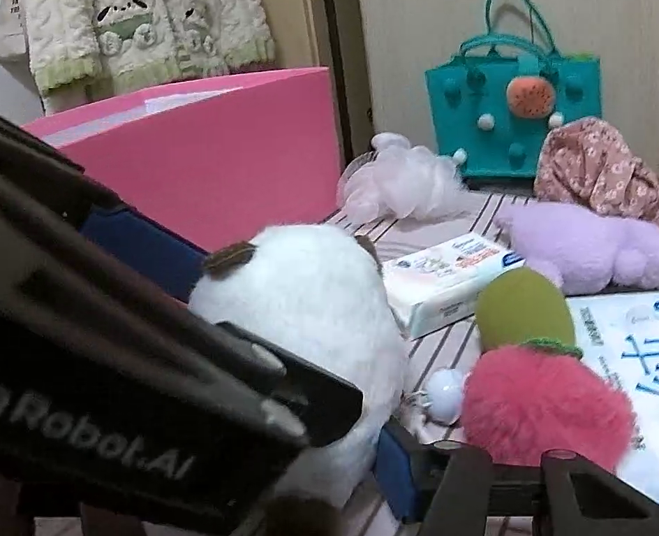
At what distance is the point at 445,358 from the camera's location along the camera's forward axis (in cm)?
21.6

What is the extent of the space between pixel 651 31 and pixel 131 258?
1031 millimetres

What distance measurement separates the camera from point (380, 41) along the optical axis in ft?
3.250

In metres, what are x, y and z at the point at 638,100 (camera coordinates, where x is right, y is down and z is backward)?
(0.605, -0.332, -0.847)

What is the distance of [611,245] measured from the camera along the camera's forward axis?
23.8cm

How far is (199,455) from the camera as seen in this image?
61mm

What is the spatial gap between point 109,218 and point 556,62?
0.792 m

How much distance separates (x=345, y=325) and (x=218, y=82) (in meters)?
0.328

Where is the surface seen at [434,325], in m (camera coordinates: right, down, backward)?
(0.049, 0.026, -0.238)

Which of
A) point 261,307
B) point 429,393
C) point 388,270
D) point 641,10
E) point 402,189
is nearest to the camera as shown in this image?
point 261,307

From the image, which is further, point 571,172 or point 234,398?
point 571,172

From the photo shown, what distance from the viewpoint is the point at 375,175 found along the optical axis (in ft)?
1.168

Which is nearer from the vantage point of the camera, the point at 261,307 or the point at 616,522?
the point at 616,522

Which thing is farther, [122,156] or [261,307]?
[122,156]

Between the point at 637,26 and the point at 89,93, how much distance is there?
1.055m

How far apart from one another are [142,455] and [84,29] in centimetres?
95.1

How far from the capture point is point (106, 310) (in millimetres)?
59

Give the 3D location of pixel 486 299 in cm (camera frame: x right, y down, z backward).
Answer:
(6.4, 1.2, -20.6)

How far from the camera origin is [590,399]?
125 millimetres

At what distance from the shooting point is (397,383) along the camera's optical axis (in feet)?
0.490

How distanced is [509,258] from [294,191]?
14.8 centimetres

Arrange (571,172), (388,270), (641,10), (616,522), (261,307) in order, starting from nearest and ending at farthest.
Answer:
(616,522)
(261,307)
(388,270)
(571,172)
(641,10)

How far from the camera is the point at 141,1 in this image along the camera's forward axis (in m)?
0.864
